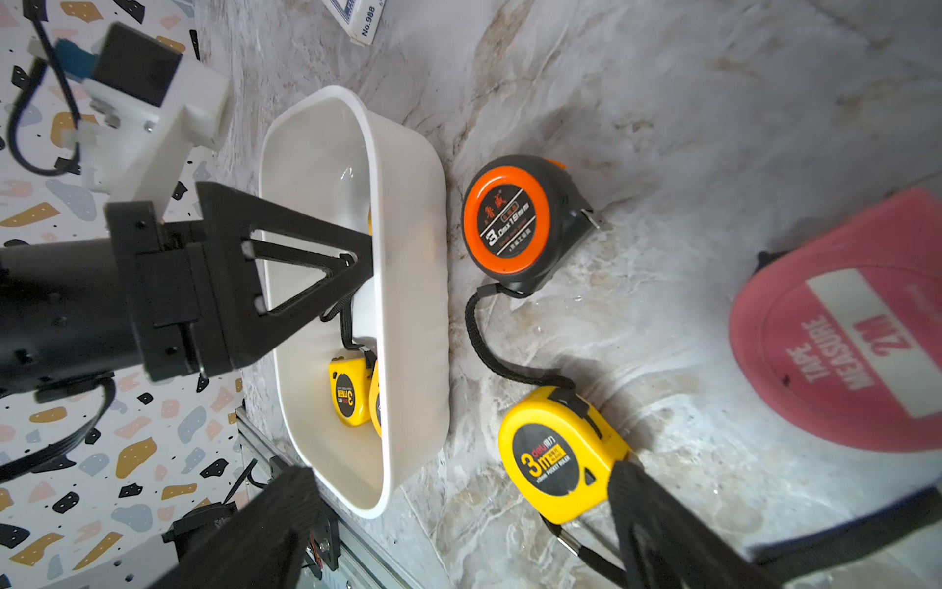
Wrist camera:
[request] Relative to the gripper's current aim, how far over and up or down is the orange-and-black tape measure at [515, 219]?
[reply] Adjust 2.1 cm right and 5.0 cm up.
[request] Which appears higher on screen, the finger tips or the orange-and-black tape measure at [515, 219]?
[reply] In the picture, the orange-and-black tape measure at [515, 219] appears higher than the finger tips.
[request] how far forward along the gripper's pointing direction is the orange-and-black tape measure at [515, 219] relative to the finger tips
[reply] 8.0 cm in the pointing direction.
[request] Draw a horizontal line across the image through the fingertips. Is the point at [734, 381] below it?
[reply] No.
